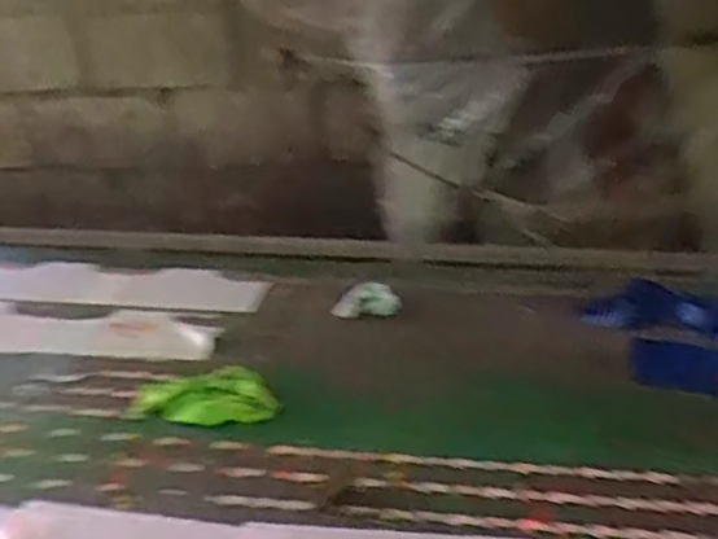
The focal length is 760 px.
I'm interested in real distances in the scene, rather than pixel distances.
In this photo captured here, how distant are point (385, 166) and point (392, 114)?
144mm

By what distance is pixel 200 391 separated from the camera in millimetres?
1105

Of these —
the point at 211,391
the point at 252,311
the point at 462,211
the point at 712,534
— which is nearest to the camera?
the point at 712,534

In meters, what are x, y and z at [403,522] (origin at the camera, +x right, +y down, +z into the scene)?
(0.051, 0.288, 0.862)

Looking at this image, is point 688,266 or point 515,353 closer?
point 515,353

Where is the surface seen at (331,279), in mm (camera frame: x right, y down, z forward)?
(-58, 20, 1573)

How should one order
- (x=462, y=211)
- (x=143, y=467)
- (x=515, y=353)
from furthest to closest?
(x=462, y=211) > (x=515, y=353) > (x=143, y=467)

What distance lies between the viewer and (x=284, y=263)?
167.4 centimetres

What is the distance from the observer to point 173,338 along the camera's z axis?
1319mm

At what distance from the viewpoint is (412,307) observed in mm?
1341

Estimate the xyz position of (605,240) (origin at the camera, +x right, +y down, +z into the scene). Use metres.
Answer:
(0.677, -0.080, 2.082)

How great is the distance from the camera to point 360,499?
2.971 ft

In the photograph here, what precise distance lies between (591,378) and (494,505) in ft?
1.167

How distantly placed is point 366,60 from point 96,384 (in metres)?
1.135

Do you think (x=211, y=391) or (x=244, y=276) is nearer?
(x=211, y=391)

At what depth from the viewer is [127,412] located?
108.6cm

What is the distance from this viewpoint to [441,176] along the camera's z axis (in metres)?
1.919

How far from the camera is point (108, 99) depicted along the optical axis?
253.6cm

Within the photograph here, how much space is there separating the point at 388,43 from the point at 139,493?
4.185 feet

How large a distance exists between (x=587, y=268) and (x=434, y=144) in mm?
480

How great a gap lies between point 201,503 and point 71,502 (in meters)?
0.154

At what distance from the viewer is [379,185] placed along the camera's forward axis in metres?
2.092
